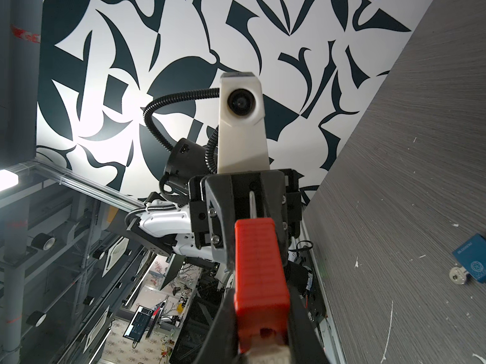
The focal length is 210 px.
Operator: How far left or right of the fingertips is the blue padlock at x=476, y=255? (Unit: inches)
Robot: Roughly 9.3 in right.
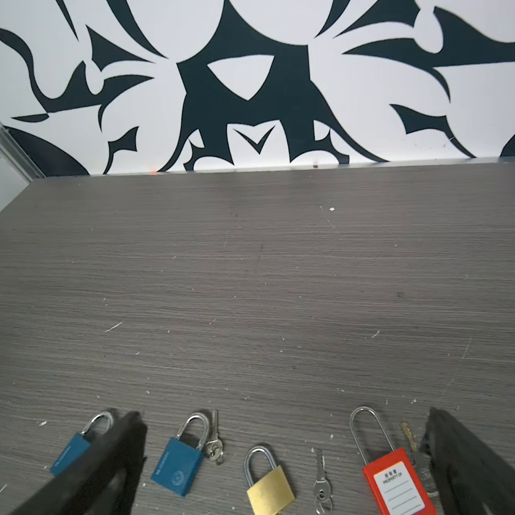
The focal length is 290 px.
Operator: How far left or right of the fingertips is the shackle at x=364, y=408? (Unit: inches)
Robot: Roughly 3.1 in right.
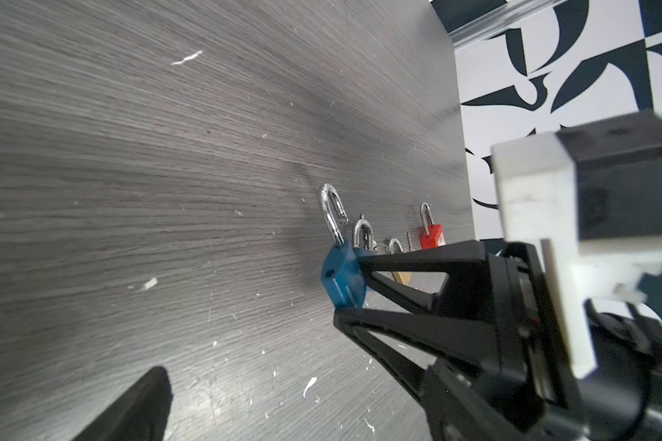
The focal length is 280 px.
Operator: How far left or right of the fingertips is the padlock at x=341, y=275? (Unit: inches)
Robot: Roughly 1.2 in right.
